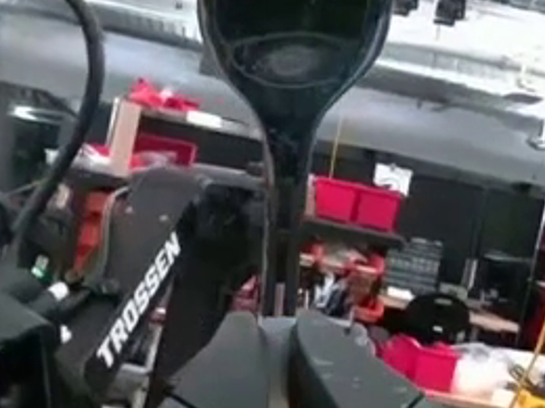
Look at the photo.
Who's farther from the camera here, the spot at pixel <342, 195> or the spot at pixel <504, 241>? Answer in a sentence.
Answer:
I think the spot at pixel <504, 241>.
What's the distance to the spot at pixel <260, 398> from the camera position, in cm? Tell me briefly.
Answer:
Looks like 7.3 centimetres.
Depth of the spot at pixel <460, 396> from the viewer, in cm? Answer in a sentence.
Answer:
That's 217.5 centimetres.
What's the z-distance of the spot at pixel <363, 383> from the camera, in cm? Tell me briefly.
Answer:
About 7.8 centimetres from the camera.
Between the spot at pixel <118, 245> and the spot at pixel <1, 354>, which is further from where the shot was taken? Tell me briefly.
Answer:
the spot at pixel <118, 245>
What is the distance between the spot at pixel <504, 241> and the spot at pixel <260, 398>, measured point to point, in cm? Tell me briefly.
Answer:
~492.7 centimetres
